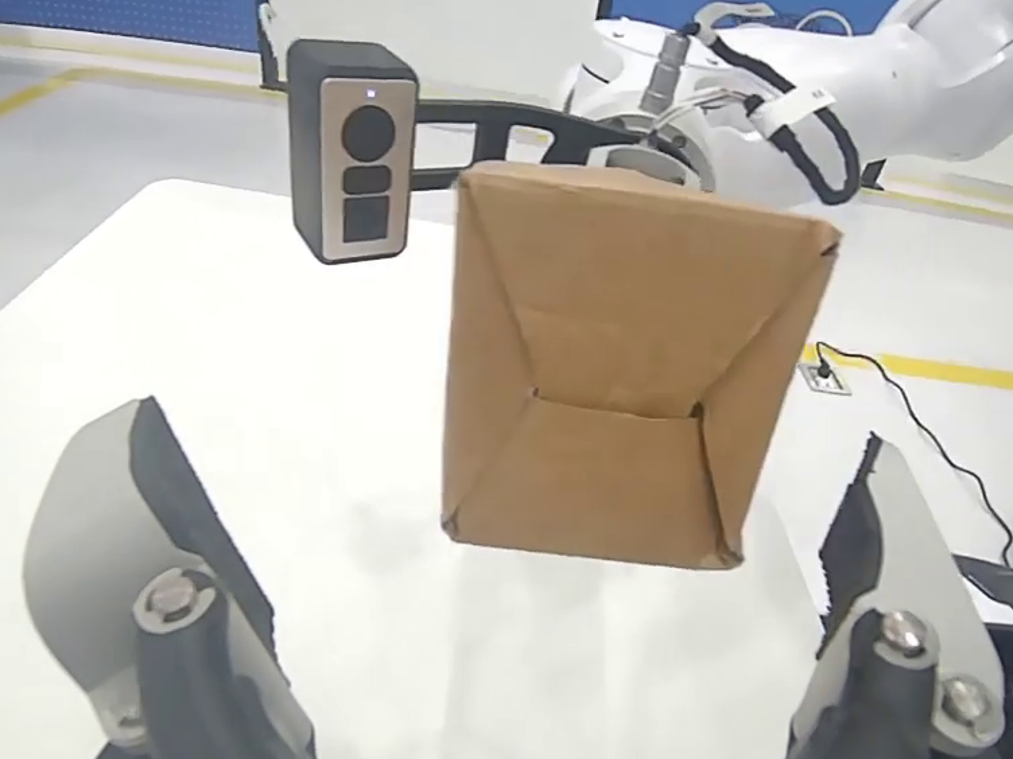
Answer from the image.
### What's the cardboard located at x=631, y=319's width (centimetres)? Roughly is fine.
7

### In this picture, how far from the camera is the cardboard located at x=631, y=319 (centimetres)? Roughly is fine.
13

